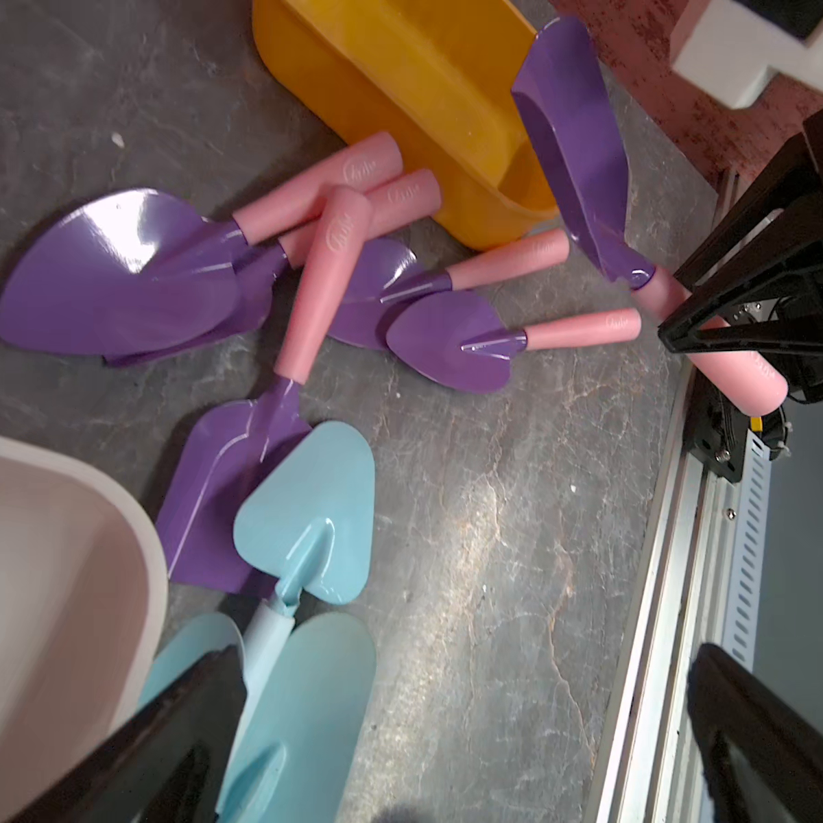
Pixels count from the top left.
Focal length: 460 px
The along-axis distance from the fingertips to the light blue shovels at (308, 712) works out to 7.2 cm.
Relative to the gripper, the light blue shovels at (308, 712) is on the left.
